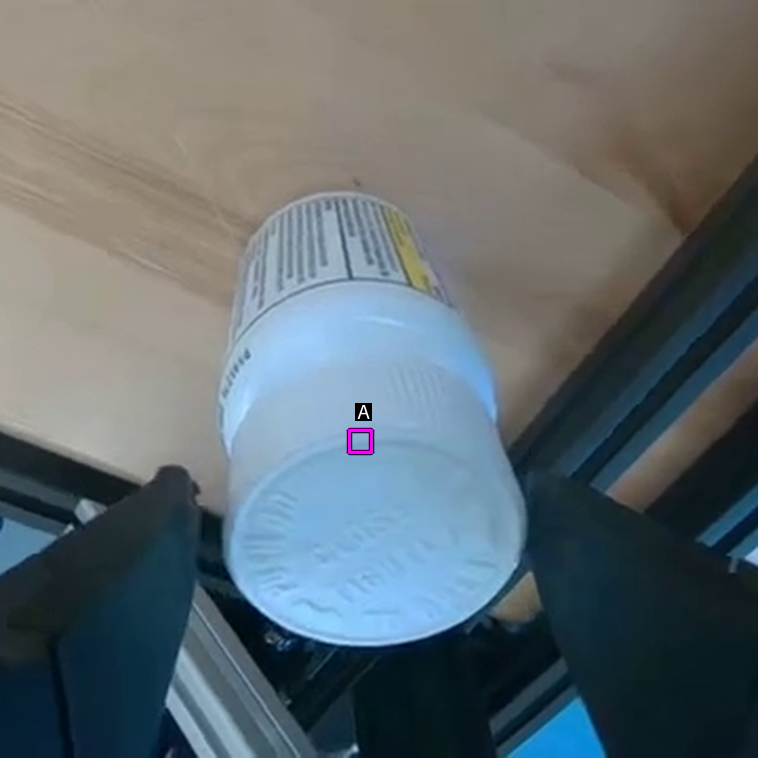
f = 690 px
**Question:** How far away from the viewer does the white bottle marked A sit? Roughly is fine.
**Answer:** 84 mm

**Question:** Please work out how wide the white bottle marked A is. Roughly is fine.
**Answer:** 42 mm

